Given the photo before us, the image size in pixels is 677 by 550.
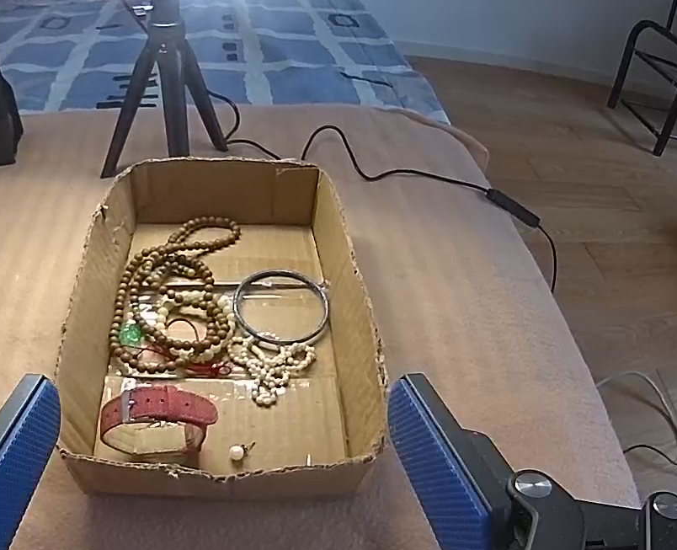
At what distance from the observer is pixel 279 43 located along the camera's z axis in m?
0.806

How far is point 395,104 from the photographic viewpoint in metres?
0.689

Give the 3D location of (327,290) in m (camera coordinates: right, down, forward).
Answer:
(-0.008, 0.011, 0.389)

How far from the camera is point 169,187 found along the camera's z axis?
405 mm

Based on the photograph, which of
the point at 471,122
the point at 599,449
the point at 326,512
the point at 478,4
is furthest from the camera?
the point at 478,4

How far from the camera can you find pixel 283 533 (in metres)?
0.267

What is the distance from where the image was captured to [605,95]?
176.2 centimetres

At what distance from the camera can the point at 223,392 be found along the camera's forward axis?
1.040ft

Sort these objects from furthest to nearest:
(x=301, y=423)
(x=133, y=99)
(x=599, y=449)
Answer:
(x=133, y=99), (x=599, y=449), (x=301, y=423)

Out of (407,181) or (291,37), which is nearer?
(407,181)

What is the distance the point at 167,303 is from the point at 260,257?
0.087 metres

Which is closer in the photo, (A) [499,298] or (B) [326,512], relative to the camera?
(B) [326,512]

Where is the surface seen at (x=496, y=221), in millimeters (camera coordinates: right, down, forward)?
(165, -53, 517)

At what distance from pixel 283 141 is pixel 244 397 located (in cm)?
32.0

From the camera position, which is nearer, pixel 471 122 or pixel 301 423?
pixel 301 423

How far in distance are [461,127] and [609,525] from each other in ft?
4.556

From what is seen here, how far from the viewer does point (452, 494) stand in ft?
0.275

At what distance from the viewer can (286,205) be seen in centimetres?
43.3

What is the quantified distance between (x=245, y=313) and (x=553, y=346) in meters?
0.254

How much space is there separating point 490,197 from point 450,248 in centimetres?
11.2

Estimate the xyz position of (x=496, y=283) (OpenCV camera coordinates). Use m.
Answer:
(0.140, 0.009, 0.444)

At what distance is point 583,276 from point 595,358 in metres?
0.207

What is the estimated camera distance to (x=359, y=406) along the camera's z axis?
30.2 centimetres
